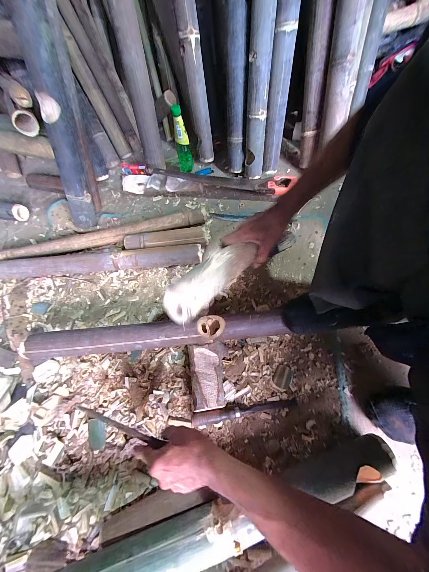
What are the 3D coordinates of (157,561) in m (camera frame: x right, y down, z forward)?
(-0.085, 0.412, 0.326)

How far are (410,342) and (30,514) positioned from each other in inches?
30.68

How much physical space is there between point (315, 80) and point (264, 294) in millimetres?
658

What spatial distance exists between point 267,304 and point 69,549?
2.115 ft

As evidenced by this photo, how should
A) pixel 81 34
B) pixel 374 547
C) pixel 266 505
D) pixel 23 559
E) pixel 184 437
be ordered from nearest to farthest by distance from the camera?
pixel 374 547, pixel 266 505, pixel 184 437, pixel 23 559, pixel 81 34

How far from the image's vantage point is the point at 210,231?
732 millimetres

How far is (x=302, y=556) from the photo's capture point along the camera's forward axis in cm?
21.8

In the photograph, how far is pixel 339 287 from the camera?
1.183 ft

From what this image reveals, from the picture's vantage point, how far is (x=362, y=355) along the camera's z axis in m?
0.54

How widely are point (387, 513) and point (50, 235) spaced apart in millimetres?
1151

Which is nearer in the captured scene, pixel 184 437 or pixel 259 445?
pixel 184 437

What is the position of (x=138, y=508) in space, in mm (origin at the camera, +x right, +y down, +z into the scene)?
(-142, 413, 406)

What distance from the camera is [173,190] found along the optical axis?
80.3cm

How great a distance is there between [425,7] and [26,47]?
1.34 meters

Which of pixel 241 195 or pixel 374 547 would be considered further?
pixel 241 195

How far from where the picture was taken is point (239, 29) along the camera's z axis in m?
0.59

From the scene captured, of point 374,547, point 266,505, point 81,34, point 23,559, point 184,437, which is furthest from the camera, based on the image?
point 81,34

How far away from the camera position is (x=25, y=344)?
0.48 meters

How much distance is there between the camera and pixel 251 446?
18.35 inches

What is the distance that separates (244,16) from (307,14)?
0.555 ft

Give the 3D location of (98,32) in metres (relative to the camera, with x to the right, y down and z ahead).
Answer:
(-0.442, -0.971, 0.835)

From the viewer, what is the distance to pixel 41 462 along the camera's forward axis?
469mm

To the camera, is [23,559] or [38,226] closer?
[23,559]
